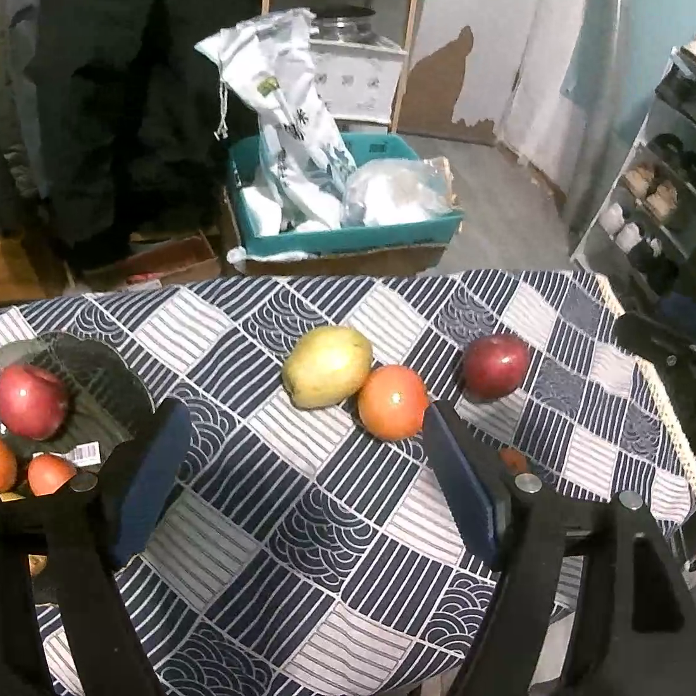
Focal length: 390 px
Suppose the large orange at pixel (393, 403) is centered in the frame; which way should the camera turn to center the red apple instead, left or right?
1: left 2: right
1: left

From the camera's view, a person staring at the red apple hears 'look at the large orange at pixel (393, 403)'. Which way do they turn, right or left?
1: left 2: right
2: right

